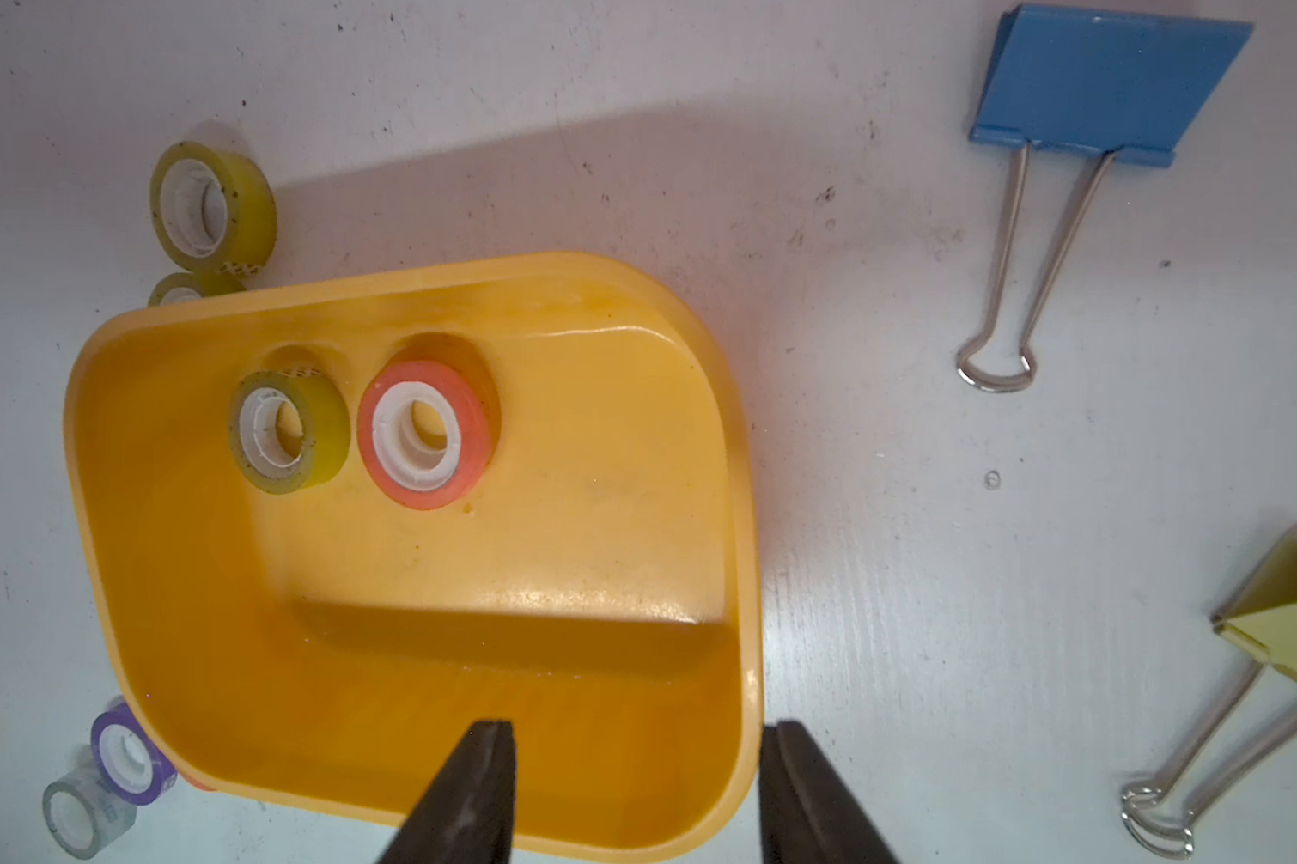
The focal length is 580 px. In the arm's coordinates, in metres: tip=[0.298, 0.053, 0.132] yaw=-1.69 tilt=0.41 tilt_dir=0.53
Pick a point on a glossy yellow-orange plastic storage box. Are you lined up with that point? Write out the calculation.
Glossy yellow-orange plastic storage box: pixel (323, 623)
Spot straight below the gripper: (743, 527)
Offset right in the image ≈ -0.195 m
Offset up in the image ≈ -0.060 m
Image right, in the arm's axes = (cos(yaw), sin(yaw)) = (cos(-1.69), sin(-1.69)) = (-0.119, -0.993)
Image up, in the arm's axes = (-sin(yaw), cos(yaw)) = (0.993, -0.119)
Move = offset right × image right + offset up × image up = -0.195 × (-0.119, -0.993) + (-0.060) × (0.993, -0.119) = (-0.036, 0.201) m
New position = tip + move = (0.298, 0.053) + (-0.036, 0.201) = (0.262, 0.254) m
Distance to move = √((-0.036)² + 0.201²) = 0.204 m
Lined up (within 0.02 m)? 0.204 ≥ 0.02, so no
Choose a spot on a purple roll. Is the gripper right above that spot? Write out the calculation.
Purple roll: pixel (139, 774)
Spot straight below the gripper: (743, 527)
Offset right in the image ≈ -0.336 m
Offset up in the image ≈ -0.163 m
Image right, in the arm's axes = (cos(yaw), sin(yaw)) = (cos(-1.69), sin(-1.69)) = (-0.119, -0.993)
Image up, in the arm's axes = (-sin(yaw), cos(yaw)) = (0.993, -0.119)
Move = offset right × image right + offset up × image up = -0.336 × (-0.119, -0.993) + (-0.163) × (0.993, -0.119) = (-0.122, 0.353) m
New position = tip + move = (0.298, 0.053) + (-0.122, 0.353) = (0.176, 0.406) m
Distance to move = √((-0.122)² + 0.353²) = 0.373 m
Lined up (within 0.02 m)? 0.373 ≥ 0.02, so no
